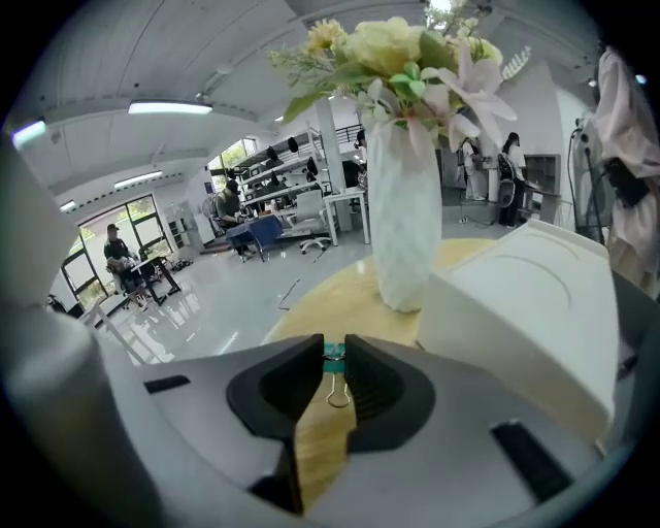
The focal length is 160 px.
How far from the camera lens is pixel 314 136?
2.24 meters

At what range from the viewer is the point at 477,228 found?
2.00 meters

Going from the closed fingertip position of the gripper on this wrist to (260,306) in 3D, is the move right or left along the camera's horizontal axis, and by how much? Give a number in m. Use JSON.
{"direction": "left", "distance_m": 0.723}

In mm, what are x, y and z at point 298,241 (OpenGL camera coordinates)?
(-716, 361, -2931)

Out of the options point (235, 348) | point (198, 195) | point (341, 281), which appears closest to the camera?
point (341, 281)

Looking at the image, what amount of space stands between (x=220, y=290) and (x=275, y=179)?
2005 mm

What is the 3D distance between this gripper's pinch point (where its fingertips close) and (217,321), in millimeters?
1752

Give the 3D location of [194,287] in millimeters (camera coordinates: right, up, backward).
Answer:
(-2402, -456, -2076)

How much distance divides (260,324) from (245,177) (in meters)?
3.01

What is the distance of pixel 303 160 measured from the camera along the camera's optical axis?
2187 millimetres

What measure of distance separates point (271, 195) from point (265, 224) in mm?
699

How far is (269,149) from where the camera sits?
7.092 feet

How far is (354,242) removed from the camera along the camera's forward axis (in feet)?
7.77

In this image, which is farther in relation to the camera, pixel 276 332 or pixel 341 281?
pixel 341 281

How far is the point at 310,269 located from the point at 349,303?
1676mm

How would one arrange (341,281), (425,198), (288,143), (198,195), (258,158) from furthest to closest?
(198,195) > (258,158) > (288,143) > (341,281) > (425,198)

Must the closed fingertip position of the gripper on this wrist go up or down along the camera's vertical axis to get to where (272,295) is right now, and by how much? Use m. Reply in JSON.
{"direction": "down", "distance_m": 0.309}

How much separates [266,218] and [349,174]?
1984 mm

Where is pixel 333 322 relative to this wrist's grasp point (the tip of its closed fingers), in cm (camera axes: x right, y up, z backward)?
(0.5, -2.1, -7.2)

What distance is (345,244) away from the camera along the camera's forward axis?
7.669ft

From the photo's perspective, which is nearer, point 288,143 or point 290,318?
point 290,318

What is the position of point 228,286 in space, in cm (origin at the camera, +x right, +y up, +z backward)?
(-148.7, -35.8, -188.4)

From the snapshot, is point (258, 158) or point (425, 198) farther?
point (258, 158)

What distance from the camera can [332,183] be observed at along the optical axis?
2658mm

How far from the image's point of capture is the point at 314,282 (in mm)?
1594

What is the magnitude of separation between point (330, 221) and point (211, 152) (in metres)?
4.02

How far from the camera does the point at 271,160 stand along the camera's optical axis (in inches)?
94.17
